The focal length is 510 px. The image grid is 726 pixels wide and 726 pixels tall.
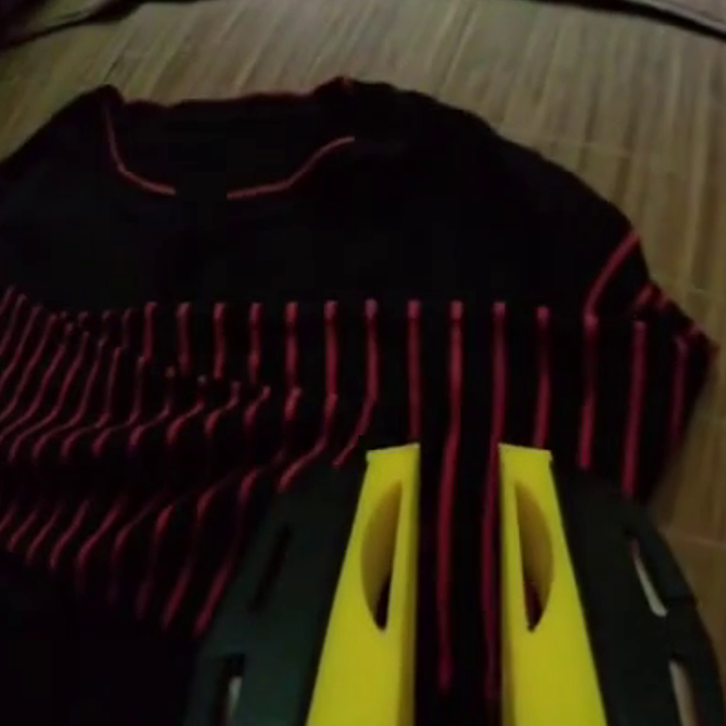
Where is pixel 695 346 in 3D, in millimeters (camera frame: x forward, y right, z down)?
(181, 135, -12)

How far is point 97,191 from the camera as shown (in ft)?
0.99

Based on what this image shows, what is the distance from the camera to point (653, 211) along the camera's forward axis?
216 millimetres

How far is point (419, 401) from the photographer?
0.21 metres

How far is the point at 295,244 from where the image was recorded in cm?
25.2

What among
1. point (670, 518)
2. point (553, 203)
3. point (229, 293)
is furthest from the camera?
point (229, 293)

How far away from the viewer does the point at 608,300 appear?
19.3 cm

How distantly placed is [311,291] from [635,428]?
155mm

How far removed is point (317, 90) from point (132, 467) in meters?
0.22

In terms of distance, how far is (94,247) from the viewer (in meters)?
0.29

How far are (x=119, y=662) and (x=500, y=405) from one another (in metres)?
0.23

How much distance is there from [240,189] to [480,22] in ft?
0.56

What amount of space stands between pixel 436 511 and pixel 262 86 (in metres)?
0.27

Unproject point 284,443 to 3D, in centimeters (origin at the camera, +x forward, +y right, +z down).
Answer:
(21.9, -3.5, 3.4)

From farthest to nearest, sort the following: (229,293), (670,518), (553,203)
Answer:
(229,293), (553,203), (670,518)

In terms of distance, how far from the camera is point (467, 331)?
212 millimetres

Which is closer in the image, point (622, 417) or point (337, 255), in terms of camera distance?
point (622, 417)

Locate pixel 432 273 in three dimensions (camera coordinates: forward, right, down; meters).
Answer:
(0.226, 0.030, -0.040)

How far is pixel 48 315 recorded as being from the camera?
0.28 m

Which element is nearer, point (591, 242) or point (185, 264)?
point (591, 242)

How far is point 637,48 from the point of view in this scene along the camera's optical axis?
0.801ft

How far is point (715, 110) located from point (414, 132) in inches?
6.53

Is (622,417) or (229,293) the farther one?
(229,293)
